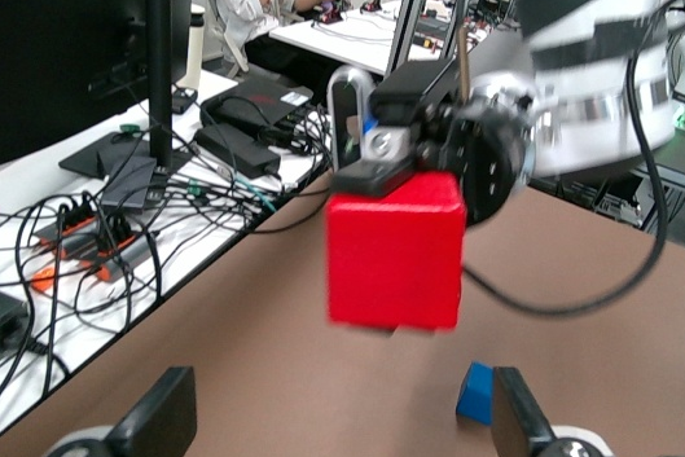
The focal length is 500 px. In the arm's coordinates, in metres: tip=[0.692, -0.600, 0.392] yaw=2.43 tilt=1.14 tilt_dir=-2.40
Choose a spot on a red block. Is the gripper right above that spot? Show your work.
Red block: at (394, 246)
Where the gripper would land: below the image
Offset right in the image ≈ 0.018 m
Offset up in the image ≈ 0.068 m
Image right, in the arm's axes = (cos(yaw), sin(yaw)) = (cos(2.43), sin(2.43)) = (-0.757, 0.653)
Image up, in the arm's axes = (-sin(yaw), cos(yaw)) = (-0.653, -0.757)
Move = offset right × image right + offset up × image up = 0.018 × (-0.757, 0.653) + 0.068 × (-0.653, -0.757) = (-0.058, -0.040) m
Target = tip + move = (0.692, -0.600) + (-0.058, -0.040) = (0.634, -0.640) m
Length of the move = √((-0.058)² + (-0.040)²) = 0.070 m
Lined up (within 0.02 m)? 0.070 ≥ 0.02, so no
